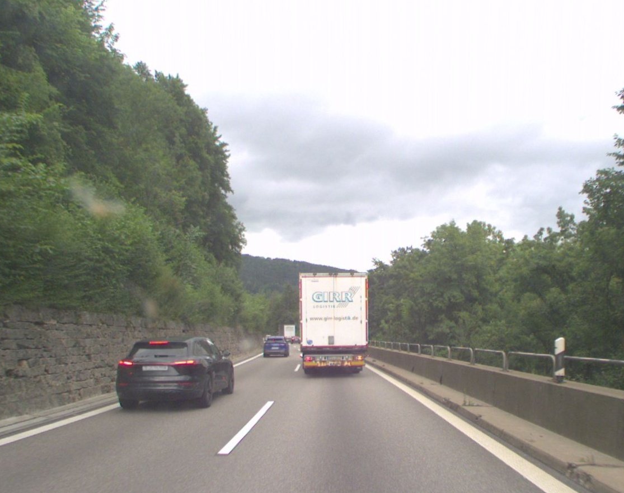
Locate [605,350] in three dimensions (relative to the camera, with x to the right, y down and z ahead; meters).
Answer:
(9.73, 3.38, 17.15)

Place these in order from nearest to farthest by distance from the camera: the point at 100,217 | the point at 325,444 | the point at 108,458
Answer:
the point at 108,458
the point at 325,444
the point at 100,217

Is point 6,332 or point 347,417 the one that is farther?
point 6,332

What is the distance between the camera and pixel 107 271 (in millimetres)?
15967

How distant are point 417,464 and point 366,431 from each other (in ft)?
8.32

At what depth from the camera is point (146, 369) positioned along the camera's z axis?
1041 cm

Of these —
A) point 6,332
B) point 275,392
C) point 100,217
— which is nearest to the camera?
point 6,332

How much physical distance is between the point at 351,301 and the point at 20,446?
1308cm

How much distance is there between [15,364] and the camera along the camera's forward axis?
10875mm

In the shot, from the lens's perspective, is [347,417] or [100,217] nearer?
[347,417]

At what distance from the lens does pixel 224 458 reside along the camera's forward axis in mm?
6727

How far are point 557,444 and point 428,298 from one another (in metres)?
33.2

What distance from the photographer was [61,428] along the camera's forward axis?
31.6 feet

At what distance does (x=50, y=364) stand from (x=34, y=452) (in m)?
5.17

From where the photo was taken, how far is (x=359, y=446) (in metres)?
7.27

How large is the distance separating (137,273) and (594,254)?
14.4m

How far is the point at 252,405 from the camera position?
12113 millimetres

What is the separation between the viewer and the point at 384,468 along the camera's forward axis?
19.6ft

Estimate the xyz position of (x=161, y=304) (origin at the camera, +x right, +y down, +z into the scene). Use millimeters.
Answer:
(-6073, 2419, 22323)

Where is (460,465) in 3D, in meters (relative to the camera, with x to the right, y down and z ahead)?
(1.78, 2.57, 6.07)

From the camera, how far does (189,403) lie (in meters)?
10.7

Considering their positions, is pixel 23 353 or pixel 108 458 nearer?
pixel 108 458

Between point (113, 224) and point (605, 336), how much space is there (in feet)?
52.5
